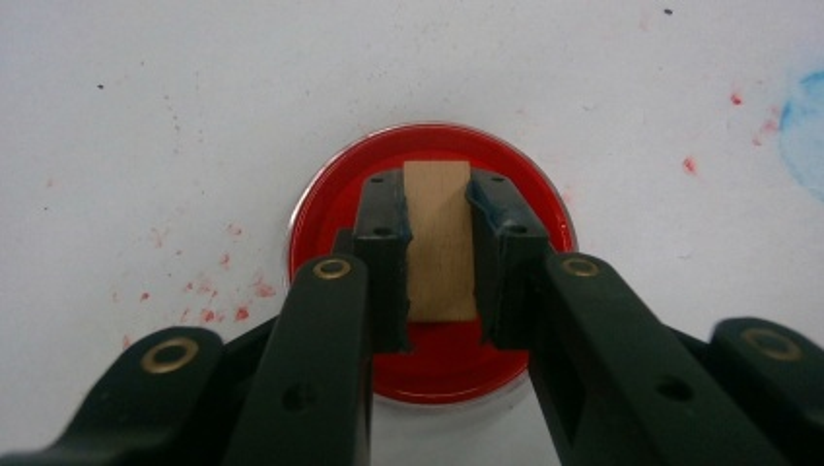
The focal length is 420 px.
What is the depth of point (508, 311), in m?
0.084
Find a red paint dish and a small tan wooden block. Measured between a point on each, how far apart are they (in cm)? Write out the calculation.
Red paint dish: at (453, 369), depth ≈ 10.6 cm
Small tan wooden block: at (438, 253), depth ≈ 9.9 cm
Gap in the image plane ≈ 3.0 cm
Depth gap = 10.6 - 9.9 = 0.7 cm
Distance = √(gap in the image plane² + depth gap²) = √(3.0² + 0.7²) = 3.1 cm
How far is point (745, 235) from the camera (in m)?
0.125
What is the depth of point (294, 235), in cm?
11.3
